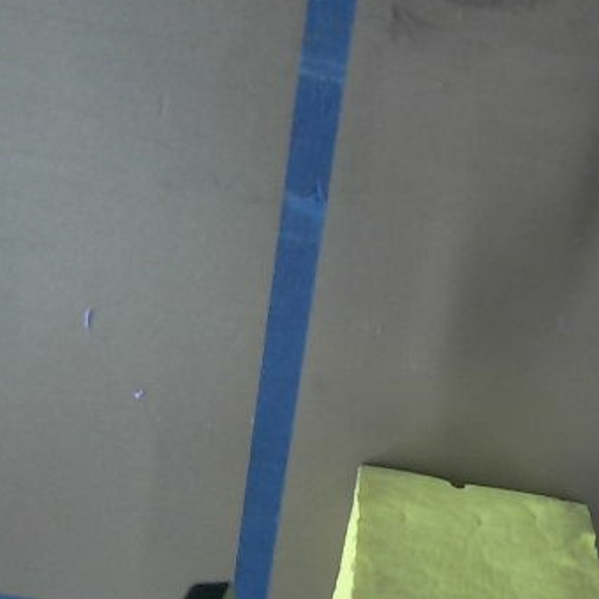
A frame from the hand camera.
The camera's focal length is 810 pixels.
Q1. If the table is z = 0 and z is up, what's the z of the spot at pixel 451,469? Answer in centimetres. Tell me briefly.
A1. The spot at pixel 451,469 is 0.0 cm above the table.

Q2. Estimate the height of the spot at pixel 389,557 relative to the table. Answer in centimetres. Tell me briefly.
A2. Measured up from the table, the spot at pixel 389,557 is at 3.5 cm.

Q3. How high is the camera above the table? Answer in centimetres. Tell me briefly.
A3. The lens's height over the table is 17.9 cm.

